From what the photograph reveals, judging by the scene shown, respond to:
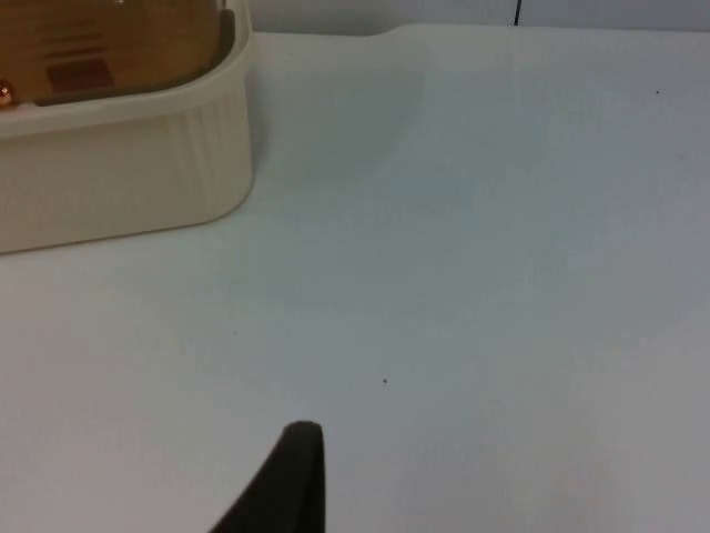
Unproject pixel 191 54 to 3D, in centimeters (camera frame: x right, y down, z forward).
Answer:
(-10.6, -15.1, 44.6)

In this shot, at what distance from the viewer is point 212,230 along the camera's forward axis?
1.780 feet

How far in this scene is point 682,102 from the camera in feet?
2.09

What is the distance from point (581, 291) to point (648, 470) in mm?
138

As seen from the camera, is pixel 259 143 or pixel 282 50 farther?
pixel 282 50

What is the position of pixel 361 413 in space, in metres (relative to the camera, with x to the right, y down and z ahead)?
(0.005, 0.082, 0.433)

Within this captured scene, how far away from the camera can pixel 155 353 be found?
46.7 cm

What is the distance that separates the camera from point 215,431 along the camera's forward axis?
427 mm

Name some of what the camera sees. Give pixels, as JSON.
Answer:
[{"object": "lid", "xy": [111, 46]}]

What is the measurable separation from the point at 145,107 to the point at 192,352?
164 mm

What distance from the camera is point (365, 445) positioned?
418mm

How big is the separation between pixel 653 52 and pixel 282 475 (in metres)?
0.73

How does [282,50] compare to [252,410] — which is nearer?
[252,410]

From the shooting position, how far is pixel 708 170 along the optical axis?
57.5 centimetres

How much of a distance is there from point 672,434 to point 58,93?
43.5 centimetres

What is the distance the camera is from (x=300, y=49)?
0.71 meters

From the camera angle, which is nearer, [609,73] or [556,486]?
[556,486]

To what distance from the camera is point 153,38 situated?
1.411 ft
